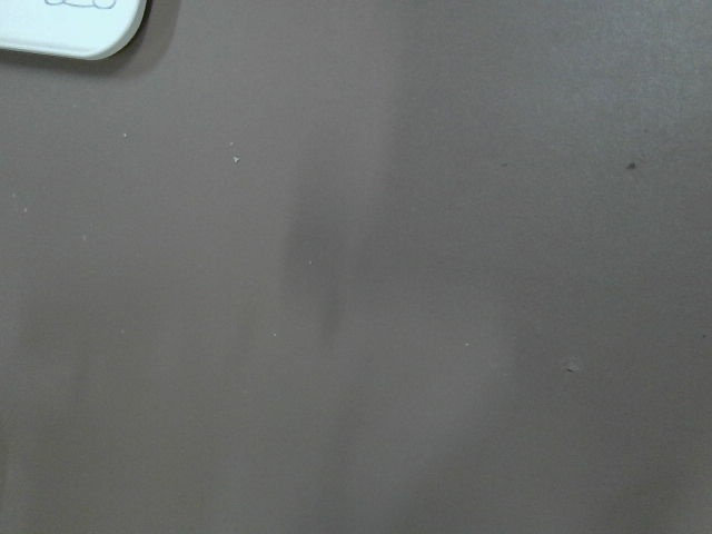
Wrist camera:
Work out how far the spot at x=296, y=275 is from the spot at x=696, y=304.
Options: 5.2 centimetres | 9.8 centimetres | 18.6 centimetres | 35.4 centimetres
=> 18.6 centimetres
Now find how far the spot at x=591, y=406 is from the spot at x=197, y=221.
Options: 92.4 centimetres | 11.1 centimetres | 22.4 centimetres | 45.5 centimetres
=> 22.4 centimetres
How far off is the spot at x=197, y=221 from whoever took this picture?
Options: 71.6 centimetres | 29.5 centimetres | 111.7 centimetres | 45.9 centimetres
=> 29.5 centimetres
